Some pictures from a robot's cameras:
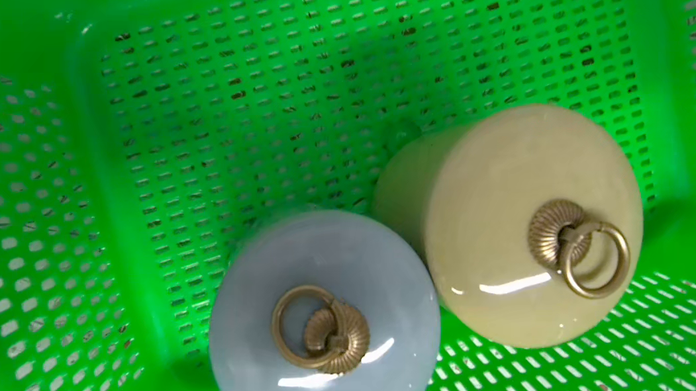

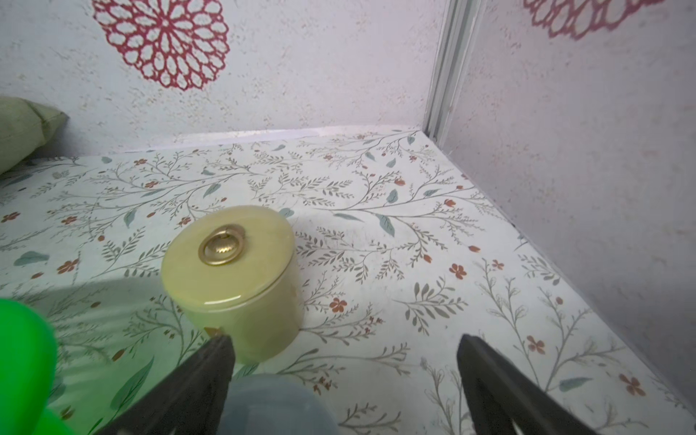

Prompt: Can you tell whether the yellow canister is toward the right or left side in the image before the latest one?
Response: Right

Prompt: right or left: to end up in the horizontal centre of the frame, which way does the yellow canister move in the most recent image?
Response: Right

